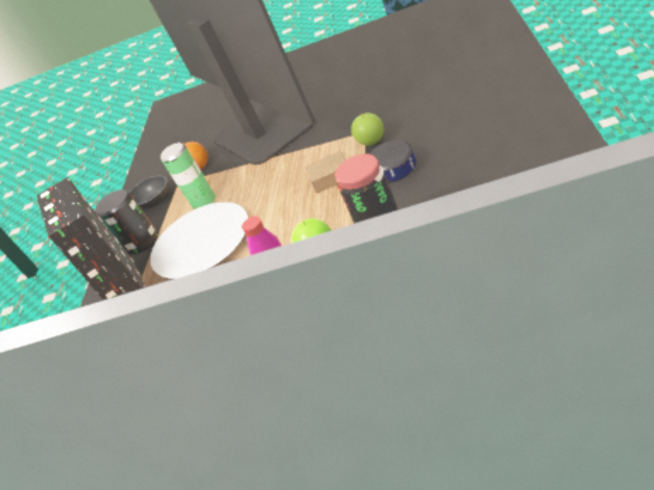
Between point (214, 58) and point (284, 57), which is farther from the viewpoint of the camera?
point (214, 58)

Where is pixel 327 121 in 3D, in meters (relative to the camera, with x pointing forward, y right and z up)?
(1.385, 0.002, 0.263)

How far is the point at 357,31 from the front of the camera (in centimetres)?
166.5

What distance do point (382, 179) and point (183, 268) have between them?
423 mm

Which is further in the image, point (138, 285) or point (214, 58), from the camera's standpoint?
point (214, 58)

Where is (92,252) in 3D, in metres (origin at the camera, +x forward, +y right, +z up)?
(1.042, -0.374, -0.012)

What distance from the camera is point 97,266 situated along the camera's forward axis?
3.471 feet

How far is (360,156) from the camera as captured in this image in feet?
3.187

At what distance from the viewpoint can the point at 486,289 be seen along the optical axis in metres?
0.413

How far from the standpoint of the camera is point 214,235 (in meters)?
1.215

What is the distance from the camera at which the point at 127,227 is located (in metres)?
1.230

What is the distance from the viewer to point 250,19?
110.7 centimetres

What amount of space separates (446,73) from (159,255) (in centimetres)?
68.8

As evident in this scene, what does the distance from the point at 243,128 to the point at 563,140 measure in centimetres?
69.0

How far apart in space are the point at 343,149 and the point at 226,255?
32.5cm

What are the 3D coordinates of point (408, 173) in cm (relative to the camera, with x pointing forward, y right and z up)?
(114.0, 14.2, 12.5)

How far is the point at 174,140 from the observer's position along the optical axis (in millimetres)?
1588

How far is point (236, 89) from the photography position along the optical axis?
133.9cm

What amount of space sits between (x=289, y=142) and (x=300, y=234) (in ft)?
1.280

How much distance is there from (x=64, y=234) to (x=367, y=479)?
664 mm

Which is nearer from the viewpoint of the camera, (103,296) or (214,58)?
(103,296)
